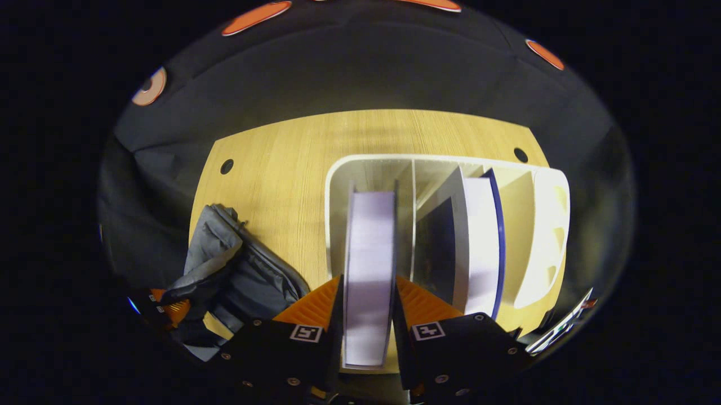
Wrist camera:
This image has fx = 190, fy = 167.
1. which one is more distant pixel <303, 355> or pixel <272, 304>
pixel <272, 304>
2. What depth would a depth sensor at the camera report for pixel <243, 217> (m)?
0.39
3. Report the depth value at pixel <244, 111>. I need it in m.
0.35
4. I need to know which of pixel <385, 333> and pixel <263, 265> is farther from the camera.
pixel <263, 265>
